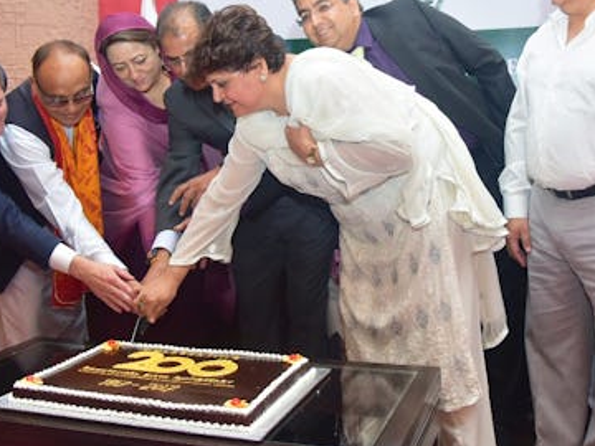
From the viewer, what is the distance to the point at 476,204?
6.55 feet

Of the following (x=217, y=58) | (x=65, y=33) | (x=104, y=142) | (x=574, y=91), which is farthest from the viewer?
(x=65, y=33)

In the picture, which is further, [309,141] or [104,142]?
[104,142]

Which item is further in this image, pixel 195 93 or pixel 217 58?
pixel 195 93

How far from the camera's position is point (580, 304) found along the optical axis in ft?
7.27

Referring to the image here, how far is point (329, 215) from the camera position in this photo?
7.60 ft

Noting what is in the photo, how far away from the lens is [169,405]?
1.47 meters

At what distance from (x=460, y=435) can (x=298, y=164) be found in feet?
2.49

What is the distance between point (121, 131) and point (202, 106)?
0.32m

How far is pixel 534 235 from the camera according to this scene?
2216 mm

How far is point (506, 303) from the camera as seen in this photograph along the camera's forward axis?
8.81 feet

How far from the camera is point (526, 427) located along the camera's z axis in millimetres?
2898

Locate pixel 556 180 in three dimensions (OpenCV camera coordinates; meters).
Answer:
(0.63, -0.10, 2.06)

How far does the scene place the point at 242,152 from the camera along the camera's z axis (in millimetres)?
1947

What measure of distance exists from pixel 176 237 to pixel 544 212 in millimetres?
956

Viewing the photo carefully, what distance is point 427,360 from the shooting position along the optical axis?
1993mm

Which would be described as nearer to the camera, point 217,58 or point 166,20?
point 217,58

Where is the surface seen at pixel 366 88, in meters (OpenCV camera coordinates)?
(0.14, -0.28, 1.78)

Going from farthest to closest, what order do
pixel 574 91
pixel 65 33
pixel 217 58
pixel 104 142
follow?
pixel 65 33, pixel 104 142, pixel 574 91, pixel 217 58

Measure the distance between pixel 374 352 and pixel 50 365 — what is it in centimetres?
75

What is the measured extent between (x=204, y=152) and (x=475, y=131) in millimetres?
791

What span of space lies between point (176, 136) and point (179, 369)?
86 cm

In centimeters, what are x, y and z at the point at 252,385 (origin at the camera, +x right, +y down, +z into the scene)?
(-8, 30, 160)
